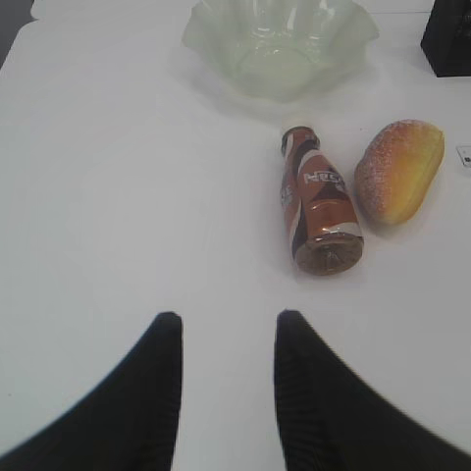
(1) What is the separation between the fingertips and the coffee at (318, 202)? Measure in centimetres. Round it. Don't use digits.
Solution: twenty-eight centimetres
